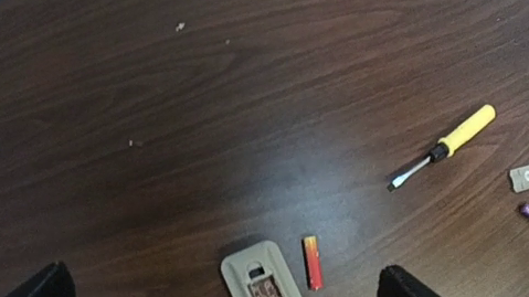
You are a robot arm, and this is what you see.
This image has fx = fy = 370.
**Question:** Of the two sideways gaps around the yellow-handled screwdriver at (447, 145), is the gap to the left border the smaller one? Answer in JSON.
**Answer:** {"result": "no"}

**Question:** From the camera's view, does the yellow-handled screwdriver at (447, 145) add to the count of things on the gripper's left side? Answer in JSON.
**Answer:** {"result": "no"}

